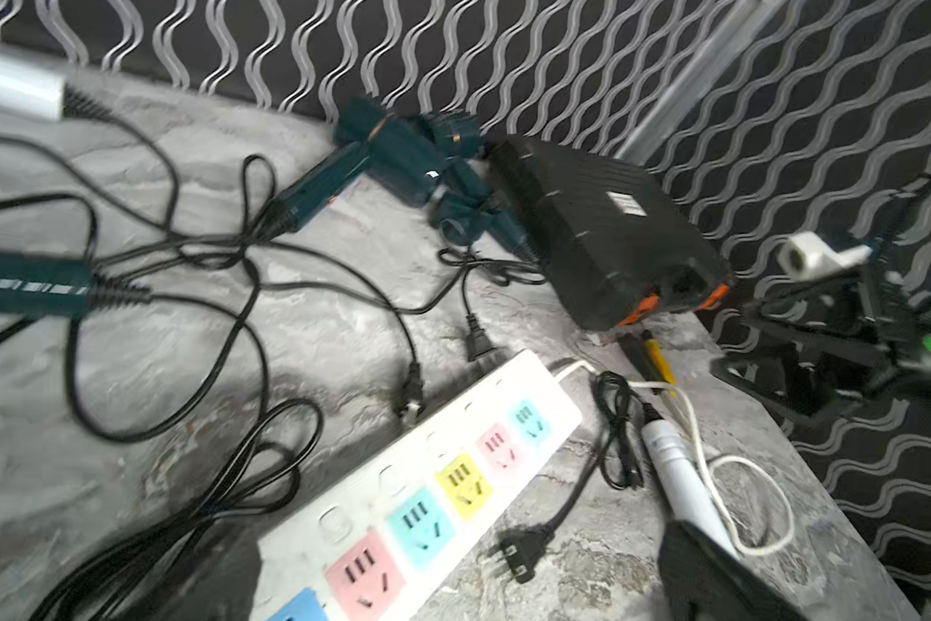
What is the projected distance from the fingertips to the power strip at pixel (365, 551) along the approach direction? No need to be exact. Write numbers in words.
Nine centimetres.
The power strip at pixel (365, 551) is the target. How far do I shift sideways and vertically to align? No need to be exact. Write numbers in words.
Five centimetres to the left and thirteen centimetres down.
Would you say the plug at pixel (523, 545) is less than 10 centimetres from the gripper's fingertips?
No.
